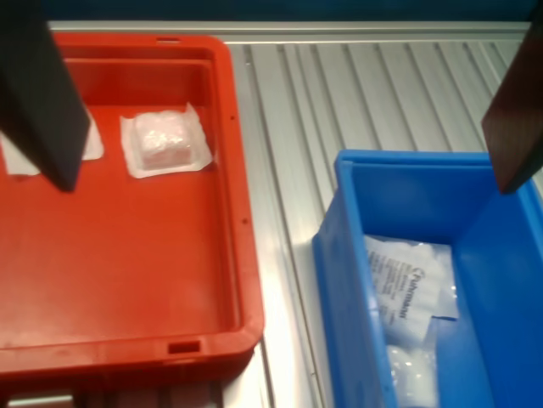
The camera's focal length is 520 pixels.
Distance of point 451,50 from the lens (centimeters)? Just the number.
65.5
What's the camera depth reading for point 151,165 (centimeters)? Just the number.
48.9
Next: depth of point 394,126 minus depth of point 18,357. (Unit: centimeters) Just the number.
25.1
At what distance from the camera does point 115,382 appear (centimeters)? Just the number.
37.3
